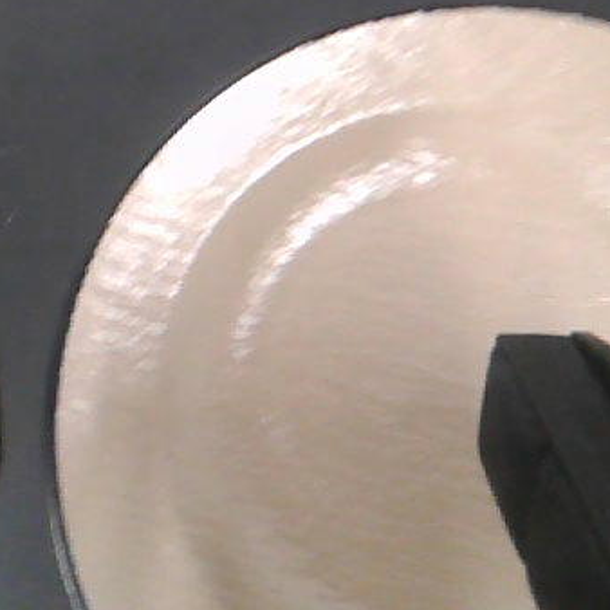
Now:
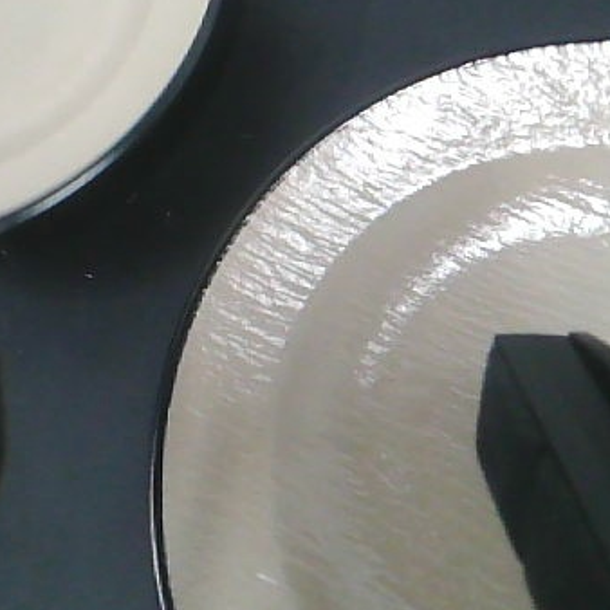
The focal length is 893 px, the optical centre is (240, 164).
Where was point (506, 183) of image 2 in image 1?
[343, 153]
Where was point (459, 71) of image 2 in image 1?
[289, 55]
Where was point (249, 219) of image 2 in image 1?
[113, 220]
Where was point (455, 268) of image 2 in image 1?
[309, 237]
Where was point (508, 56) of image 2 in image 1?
[332, 37]
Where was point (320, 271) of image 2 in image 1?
[187, 258]
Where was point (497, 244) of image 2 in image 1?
[343, 210]
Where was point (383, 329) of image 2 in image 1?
[251, 303]
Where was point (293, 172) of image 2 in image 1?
[148, 170]
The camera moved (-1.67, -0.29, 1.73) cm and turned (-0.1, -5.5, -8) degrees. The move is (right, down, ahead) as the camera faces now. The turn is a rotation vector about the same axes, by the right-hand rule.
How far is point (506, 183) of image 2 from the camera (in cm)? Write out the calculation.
Match in image 1: (343, 153)
Lens distortion: small
Without the rotation = (343, 153) rotated by (0.1, 5.5, 8) degrees = (431, 172)
Parallax in x = 431 - 506 = -75 px
Pixels from centre = 431 - 240 = 191 px
Depth = (focal length * move right - pixels from centre * move ahead) / parallax = (893 * (-1.67) - 191 * 1.73) / (-75) = (-1491.31 - 330.43) / (-75) = -1821.74 / (-75) = 24.3 cm
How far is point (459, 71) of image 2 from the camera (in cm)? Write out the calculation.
Match in image 1: (289, 55)
Lens distortion: small
Without the rotation = (289, 55) rotated by (0.1, 5.5, 8) degrees = (390, 66)
Parallax in x = 390 - 459 = -69 px
Pixels from centre = 390 - 240 = 150 px
Depth = (focal length * move right - pixels from centre * move ahead) / parallax = (893 * (-1.67) - 150 * 1.73) / (-69) = (-1491.31 - 259.5) / (-69) = -1750.81 / (-69) = 25.4 cm
